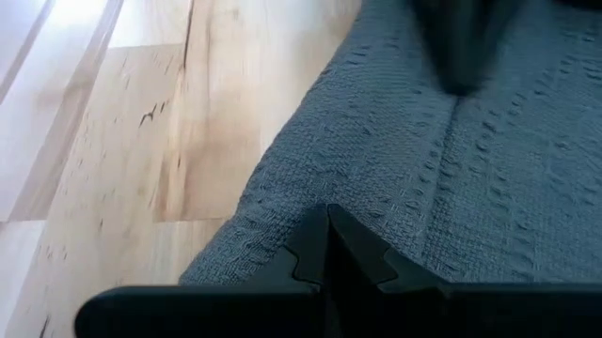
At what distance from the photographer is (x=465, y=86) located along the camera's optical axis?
0.148 metres

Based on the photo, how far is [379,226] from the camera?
115 mm

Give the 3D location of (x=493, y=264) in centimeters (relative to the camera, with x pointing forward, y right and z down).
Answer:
(11.3, 7.2, 3.5)

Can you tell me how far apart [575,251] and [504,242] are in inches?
1.00

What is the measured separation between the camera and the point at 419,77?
0.152 m

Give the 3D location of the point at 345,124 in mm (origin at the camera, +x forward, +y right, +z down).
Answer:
(134, 19, -20)

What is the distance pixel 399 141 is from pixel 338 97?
0.034 meters

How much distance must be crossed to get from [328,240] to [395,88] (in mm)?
95

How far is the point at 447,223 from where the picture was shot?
0.119 m

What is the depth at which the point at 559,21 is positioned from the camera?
0.541 ft

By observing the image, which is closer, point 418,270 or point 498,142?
point 418,270

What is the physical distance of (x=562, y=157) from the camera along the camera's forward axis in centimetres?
13.3

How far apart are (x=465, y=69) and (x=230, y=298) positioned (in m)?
0.158

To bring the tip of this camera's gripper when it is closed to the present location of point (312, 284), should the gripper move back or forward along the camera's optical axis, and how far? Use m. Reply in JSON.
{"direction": "back", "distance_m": 0.052}

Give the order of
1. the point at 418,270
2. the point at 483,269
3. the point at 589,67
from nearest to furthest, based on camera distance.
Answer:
the point at 418,270, the point at 483,269, the point at 589,67

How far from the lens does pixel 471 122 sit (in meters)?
0.142

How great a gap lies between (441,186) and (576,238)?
0.052 meters

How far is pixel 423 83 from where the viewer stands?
0.151m

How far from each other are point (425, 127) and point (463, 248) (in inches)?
2.14

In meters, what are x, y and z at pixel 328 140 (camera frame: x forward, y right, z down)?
(0.129, 0.011, -0.013)

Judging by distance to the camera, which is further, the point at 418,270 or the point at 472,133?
the point at 472,133

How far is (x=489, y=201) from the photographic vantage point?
12.4 centimetres

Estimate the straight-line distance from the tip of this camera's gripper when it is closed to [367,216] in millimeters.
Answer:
16

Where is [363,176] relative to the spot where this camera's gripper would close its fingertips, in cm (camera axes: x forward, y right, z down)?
(1.5, 1.5, -1.6)

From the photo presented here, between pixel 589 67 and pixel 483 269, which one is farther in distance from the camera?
pixel 589 67

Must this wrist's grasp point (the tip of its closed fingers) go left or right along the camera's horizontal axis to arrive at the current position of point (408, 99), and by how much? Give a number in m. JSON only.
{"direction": "right", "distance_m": 0.040}

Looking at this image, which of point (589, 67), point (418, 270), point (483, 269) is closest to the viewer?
point (418, 270)
